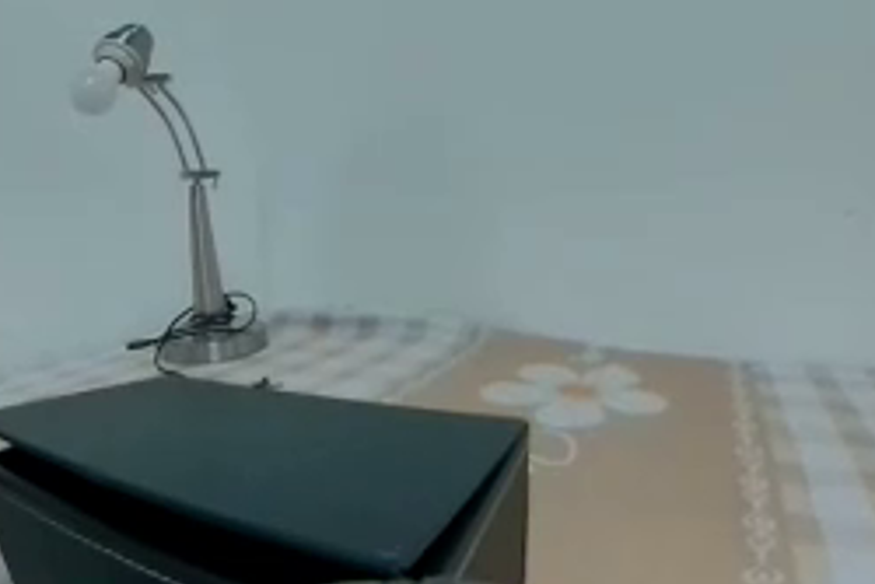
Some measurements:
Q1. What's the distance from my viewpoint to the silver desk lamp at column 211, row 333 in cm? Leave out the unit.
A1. 67.8

